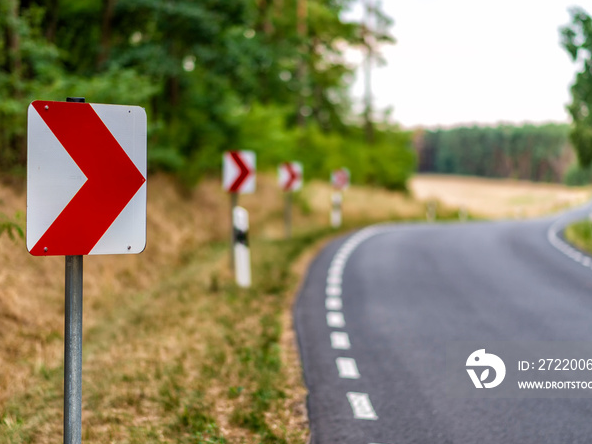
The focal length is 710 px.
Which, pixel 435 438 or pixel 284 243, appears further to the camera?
pixel 284 243

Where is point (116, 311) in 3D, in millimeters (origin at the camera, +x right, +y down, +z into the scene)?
(-2366, 1180, 9386)

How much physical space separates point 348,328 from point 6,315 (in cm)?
384

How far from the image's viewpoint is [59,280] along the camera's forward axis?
985 cm

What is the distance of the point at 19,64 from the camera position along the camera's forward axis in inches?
516

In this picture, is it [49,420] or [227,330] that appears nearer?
[49,420]

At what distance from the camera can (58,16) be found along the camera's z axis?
17.1m

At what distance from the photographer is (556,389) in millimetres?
5839

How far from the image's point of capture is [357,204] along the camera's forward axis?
31189 mm

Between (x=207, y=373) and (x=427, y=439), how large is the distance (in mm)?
2108

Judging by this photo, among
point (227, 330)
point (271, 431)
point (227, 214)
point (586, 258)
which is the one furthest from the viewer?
point (227, 214)

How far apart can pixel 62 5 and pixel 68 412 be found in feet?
49.9

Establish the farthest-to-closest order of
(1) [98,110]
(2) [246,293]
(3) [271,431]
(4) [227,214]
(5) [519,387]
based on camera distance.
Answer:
(4) [227,214] → (2) [246,293] → (5) [519,387] → (3) [271,431] → (1) [98,110]

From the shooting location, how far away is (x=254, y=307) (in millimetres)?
9266

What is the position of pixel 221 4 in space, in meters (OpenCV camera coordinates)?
(-1.70, -4.95, 16.24)

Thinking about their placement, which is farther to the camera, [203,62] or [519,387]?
[203,62]

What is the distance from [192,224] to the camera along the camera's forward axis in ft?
54.0

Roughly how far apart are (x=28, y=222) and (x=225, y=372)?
3.25 m

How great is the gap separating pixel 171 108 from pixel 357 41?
72.6ft

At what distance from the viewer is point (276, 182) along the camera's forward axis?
2553 cm

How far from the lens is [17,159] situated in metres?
12.9

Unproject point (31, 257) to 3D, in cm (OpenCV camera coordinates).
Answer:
(-360, 48, 967)

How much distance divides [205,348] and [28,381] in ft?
5.41
